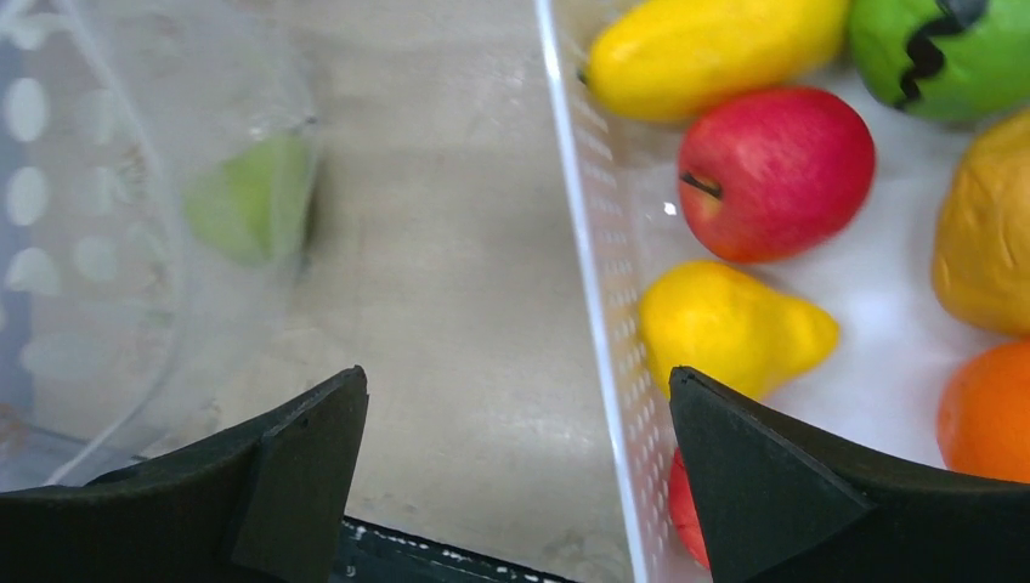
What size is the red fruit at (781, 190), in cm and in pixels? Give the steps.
Actual size ~ 6.4 cm
Edge pixels: (757, 93), (797, 253)
Size in pixels = sqrt((797 - 757)**2 + (253 - 93)**2) = 165 px
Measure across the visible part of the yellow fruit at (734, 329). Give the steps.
Actual size ~ 8.9 cm
Edge pixels: (640, 325), (838, 334)
Size in pixels = sqrt((838 - 640)**2 + (334 - 325)**2) = 198 px
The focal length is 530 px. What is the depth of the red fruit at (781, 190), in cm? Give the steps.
Depth = focal length * actual size / size in pixels = 530 * 6.4 / 165 = 20.6 cm
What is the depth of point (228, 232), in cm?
39.9
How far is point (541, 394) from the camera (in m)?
0.319
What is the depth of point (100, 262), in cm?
45.6
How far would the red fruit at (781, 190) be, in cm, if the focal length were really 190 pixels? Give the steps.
Depth = focal length * actual size / size in pixels = 190 * 6.4 / 165 = 7.4 cm
